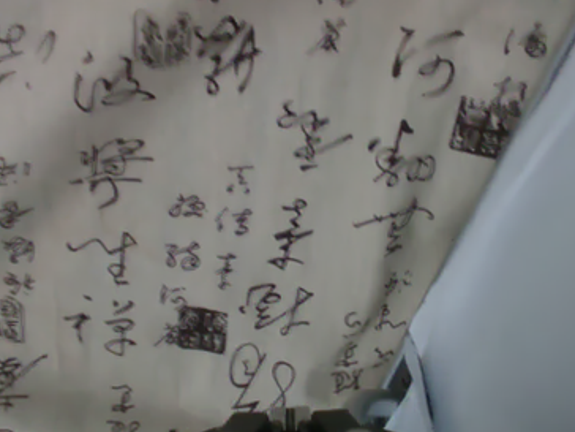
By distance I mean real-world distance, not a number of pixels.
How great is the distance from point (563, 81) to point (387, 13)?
0.093 metres

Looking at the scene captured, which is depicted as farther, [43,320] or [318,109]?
[43,320]

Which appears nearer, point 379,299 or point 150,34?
point 150,34

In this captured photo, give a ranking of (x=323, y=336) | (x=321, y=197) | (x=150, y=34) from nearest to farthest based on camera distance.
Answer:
1. (x=150, y=34)
2. (x=321, y=197)
3. (x=323, y=336)

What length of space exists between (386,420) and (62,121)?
0.221m

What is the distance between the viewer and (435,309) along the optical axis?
0.337 m

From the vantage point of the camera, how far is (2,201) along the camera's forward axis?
38.8cm

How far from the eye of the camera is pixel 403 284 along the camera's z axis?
15.47 inches

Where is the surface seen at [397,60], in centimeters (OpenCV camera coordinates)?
(5.3, -7.5, 34.5)

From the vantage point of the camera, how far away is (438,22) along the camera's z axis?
33.8 cm

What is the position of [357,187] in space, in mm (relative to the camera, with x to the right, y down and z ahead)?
(37, -15, 372)

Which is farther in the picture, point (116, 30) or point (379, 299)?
point (379, 299)

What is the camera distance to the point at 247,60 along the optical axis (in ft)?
1.159

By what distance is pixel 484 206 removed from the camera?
31.9 cm

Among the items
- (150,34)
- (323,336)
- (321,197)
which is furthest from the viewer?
(323,336)

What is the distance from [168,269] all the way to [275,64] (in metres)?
0.133

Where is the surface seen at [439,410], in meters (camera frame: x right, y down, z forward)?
(0.063, 0.080, 0.292)

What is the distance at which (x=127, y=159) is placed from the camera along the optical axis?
0.380 meters

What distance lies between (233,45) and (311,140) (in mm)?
61

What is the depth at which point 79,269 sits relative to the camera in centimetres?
40.9

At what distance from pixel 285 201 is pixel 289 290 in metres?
0.053

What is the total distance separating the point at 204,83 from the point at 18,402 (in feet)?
0.738

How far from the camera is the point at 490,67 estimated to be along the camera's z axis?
0.338 m
